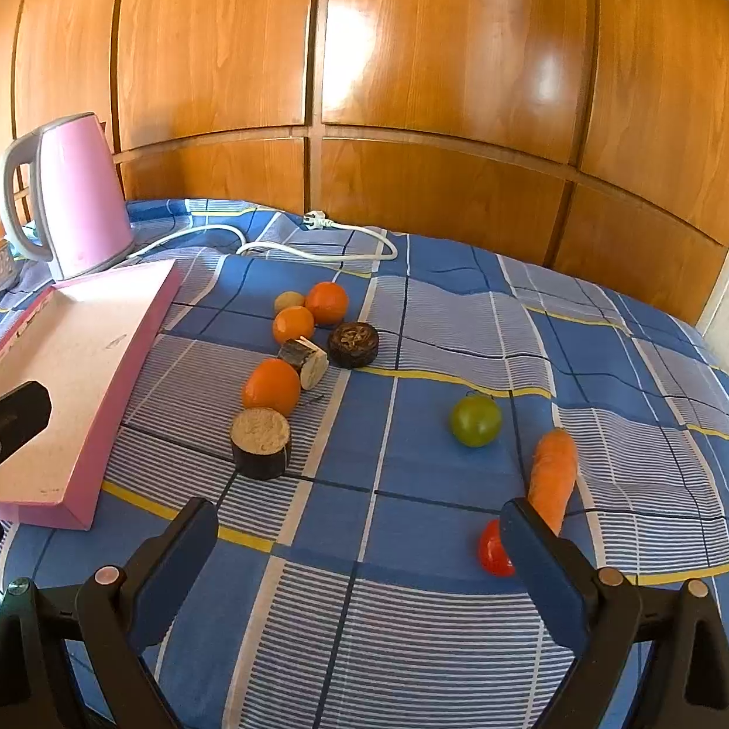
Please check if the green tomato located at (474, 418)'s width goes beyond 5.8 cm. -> no
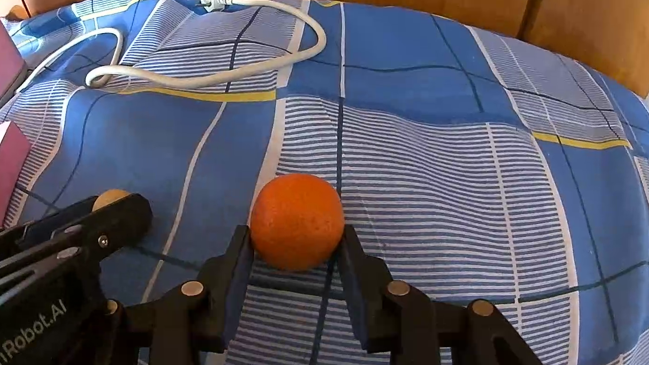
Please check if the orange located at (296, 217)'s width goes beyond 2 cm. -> yes
